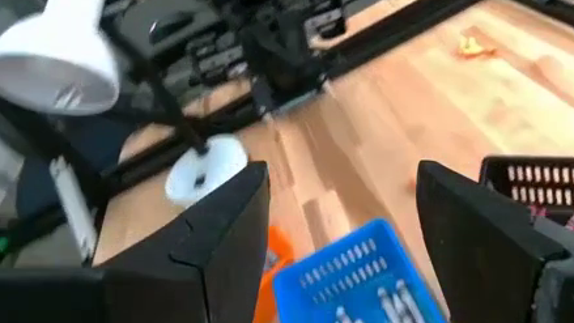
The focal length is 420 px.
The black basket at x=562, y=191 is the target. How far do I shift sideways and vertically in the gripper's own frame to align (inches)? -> right by 8.0, then down by 5.4
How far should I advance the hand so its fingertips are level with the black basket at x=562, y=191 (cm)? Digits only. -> 21.0
